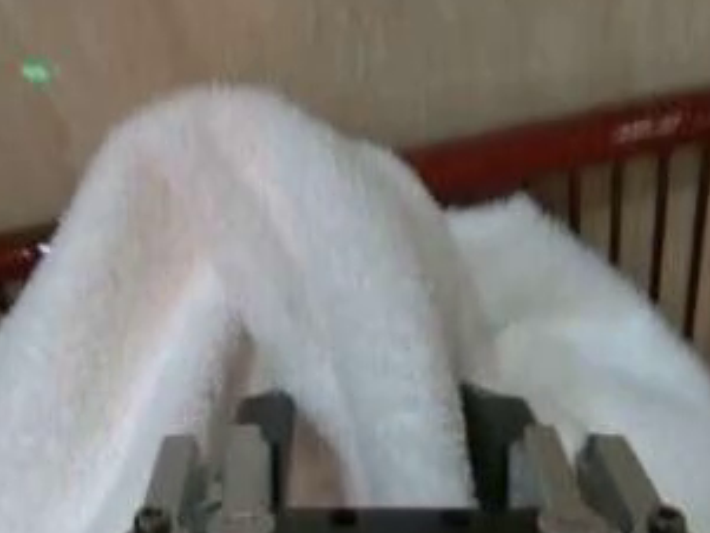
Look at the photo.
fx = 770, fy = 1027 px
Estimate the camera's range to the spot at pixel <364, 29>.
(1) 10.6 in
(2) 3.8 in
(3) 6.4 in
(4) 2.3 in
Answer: (1)
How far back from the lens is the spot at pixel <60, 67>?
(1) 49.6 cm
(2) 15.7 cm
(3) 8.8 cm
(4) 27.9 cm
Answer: (4)
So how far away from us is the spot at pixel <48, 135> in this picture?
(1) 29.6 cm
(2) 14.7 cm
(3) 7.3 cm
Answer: (1)
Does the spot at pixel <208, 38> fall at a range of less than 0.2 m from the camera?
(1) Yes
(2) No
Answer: (2)
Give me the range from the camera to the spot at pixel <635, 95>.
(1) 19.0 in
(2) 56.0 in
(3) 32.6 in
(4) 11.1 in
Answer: (4)
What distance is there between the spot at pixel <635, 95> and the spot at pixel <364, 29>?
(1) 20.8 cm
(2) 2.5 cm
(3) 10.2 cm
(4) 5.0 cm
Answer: (3)
